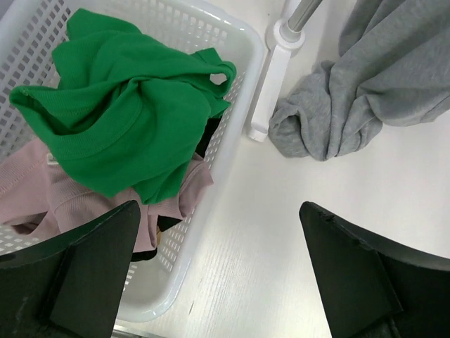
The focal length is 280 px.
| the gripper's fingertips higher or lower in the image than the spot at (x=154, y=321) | Higher |
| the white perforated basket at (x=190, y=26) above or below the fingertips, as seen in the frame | Above |
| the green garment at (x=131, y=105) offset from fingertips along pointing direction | 0.118 m |
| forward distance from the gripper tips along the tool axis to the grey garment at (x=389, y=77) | 0.245 m |
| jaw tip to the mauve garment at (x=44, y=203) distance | 0.206 m |
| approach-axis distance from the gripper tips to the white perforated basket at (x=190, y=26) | 0.279 m |
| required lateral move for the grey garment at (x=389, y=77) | Right |
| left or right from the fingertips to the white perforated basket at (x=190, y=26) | Left |
